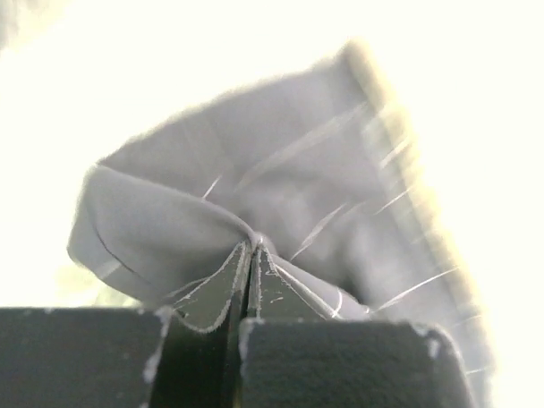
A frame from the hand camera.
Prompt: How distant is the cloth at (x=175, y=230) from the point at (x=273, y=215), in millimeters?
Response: It's about 73 mm.

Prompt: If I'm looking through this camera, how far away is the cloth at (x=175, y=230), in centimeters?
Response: It's about 20.2 cm away.

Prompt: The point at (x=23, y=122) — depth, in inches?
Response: The point at (x=23, y=122) sits about 8.3 in away.

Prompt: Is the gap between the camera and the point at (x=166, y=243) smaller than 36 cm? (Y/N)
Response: Y

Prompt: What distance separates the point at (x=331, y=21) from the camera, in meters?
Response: About 0.315 m from the camera.

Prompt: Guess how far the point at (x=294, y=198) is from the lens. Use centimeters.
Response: About 26.0 cm.

